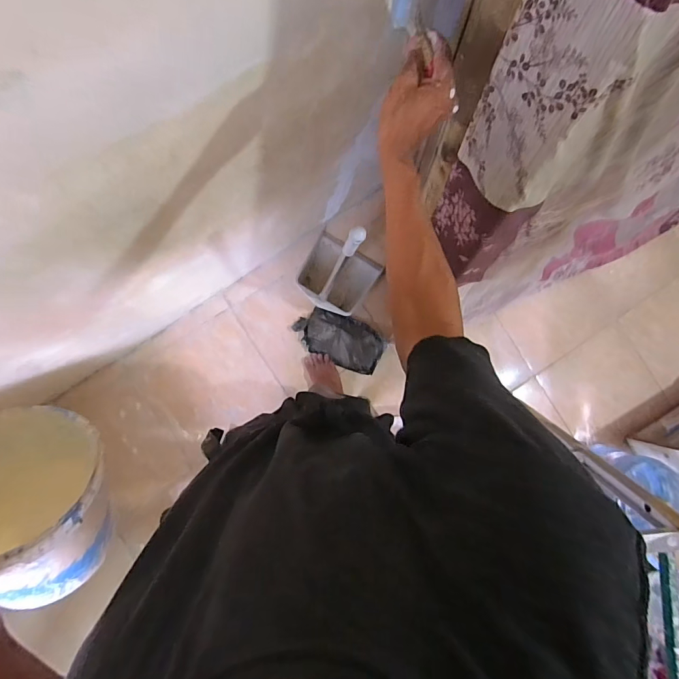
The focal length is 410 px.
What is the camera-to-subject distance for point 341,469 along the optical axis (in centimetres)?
29.7

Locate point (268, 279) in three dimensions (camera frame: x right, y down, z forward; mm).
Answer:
(-243, -206, 1389)

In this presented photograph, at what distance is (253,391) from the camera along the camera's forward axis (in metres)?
1.382

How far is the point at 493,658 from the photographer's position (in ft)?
0.530

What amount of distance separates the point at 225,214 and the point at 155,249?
165 mm

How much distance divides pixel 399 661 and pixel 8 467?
0.637m

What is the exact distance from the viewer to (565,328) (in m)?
1.443

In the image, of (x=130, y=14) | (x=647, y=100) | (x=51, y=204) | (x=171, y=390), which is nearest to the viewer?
(x=130, y=14)

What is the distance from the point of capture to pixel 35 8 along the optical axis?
1.111ft

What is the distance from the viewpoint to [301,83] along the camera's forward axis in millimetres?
660

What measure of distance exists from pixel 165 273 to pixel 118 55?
60.8 cm

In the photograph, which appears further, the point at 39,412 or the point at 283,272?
the point at 283,272

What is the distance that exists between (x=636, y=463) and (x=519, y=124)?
4.032 ft

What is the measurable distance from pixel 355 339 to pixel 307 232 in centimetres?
38.8

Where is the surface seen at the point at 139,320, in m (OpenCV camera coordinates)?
(-0.562, -0.054, 1.145)

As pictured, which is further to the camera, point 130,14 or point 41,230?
point 41,230

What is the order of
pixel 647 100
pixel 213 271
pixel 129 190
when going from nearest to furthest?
pixel 647 100 → pixel 129 190 → pixel 213 271

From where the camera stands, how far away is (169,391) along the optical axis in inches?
53.43

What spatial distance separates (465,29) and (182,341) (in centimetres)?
115.9

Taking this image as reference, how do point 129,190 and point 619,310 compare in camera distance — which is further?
point 619,310

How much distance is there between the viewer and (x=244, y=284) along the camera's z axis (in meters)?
1.385

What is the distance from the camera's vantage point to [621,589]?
0.176 metres

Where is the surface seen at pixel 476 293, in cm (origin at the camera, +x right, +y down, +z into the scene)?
(34.8, -11.7, 103.7)
